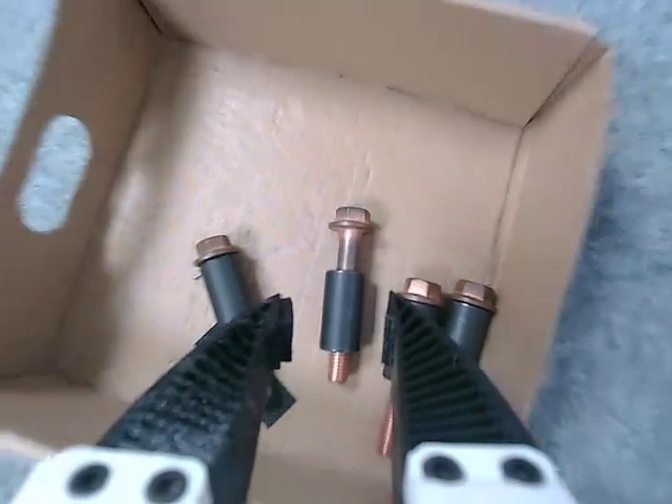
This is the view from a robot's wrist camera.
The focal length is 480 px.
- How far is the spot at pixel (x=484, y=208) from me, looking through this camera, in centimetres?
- 20.4 cm
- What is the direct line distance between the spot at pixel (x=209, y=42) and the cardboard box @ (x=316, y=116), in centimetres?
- 6.3 cm
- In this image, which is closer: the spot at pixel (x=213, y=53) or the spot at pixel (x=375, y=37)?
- the spot at pixel (x=375, y=37)
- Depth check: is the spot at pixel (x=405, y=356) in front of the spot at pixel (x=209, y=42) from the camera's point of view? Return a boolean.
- true
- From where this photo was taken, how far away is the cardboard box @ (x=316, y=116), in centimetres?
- 21.5 cm
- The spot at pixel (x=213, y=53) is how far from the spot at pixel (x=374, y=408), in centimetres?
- 17.7 cm
